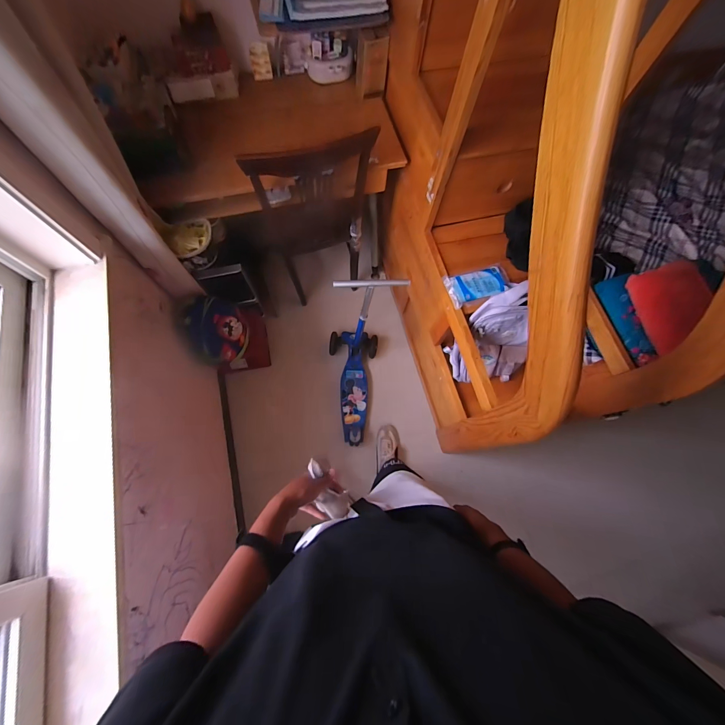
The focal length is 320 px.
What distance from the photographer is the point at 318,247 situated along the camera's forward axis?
1586mm

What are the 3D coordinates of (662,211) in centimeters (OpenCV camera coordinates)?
(137.1, -68.8, 147.2)

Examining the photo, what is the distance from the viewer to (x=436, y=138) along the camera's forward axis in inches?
36.45

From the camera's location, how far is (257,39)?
43.96 inches

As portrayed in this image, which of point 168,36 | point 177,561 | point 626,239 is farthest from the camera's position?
point 626,239

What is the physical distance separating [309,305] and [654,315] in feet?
4.580

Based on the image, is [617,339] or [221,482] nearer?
[617,339]

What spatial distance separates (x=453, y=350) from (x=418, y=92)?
32.64 inches

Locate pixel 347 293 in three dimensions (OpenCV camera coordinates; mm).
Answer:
(-80, -362, 1686)

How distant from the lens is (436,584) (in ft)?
1.086

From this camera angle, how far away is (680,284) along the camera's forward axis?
1025mm

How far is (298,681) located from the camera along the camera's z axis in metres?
0.238

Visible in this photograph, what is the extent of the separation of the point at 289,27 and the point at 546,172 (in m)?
0.983

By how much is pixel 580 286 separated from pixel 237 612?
738 millimetres

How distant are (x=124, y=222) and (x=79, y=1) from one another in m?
0.611

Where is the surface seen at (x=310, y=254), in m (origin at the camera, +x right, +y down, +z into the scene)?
(-0.259, -0.539, 1.601)

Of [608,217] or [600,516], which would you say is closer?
[608,217]

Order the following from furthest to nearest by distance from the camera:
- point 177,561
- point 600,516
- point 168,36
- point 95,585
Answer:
1. point 600,516
2. point 168,36
3. point 177,561
4. point 95,585

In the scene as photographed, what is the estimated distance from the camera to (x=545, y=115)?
53.9 cm

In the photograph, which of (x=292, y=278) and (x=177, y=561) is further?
(x=292, y=278)

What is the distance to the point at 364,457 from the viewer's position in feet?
4.709

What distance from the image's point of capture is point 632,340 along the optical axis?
106.1 cm

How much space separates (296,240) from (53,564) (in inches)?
54.01
